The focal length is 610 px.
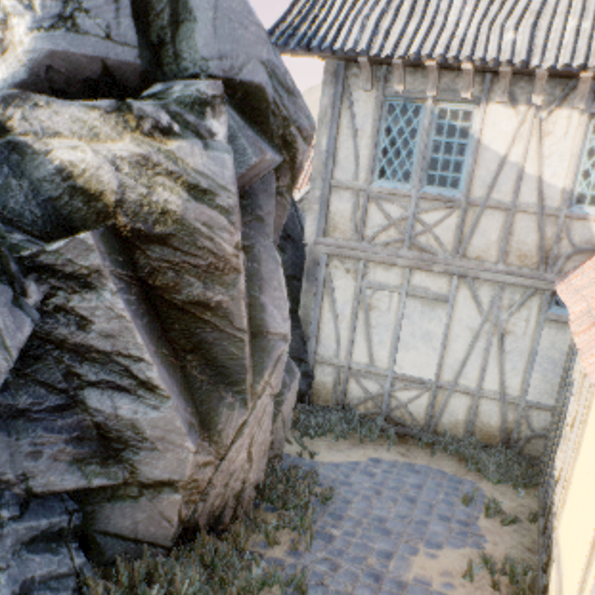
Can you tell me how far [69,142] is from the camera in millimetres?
5654

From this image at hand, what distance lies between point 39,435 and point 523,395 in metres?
7.24

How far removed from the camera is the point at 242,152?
6547 mm

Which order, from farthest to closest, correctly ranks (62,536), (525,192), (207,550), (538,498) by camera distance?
(525,192) > (538,498) > (207,550) > (62,536)

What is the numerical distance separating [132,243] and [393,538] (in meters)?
4.35

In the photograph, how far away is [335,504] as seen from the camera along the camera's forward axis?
756cm

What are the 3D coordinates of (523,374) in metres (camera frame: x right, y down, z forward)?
(3.61, 1.26, 9.51)

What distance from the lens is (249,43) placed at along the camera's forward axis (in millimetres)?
6984

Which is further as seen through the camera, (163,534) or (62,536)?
(163,534)

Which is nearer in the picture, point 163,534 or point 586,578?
point 586,578

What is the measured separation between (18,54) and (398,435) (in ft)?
25.1

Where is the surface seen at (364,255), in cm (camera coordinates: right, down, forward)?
(112, -63, 1024)

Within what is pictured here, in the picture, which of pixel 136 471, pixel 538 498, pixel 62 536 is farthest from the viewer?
pixel 538 498

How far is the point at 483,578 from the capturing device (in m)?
6.21

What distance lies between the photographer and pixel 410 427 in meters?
10.2

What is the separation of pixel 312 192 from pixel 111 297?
19.3 ft

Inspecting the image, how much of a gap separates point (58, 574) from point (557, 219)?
8017 mm

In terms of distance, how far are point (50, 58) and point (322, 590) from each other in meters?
5.40

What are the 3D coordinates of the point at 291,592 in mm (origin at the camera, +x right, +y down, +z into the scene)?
(-55, 2902, 5666)

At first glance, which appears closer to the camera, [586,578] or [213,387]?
[586,578]

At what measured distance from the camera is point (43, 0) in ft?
18.6

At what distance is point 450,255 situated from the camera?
9.77m

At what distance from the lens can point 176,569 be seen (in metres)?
5.46
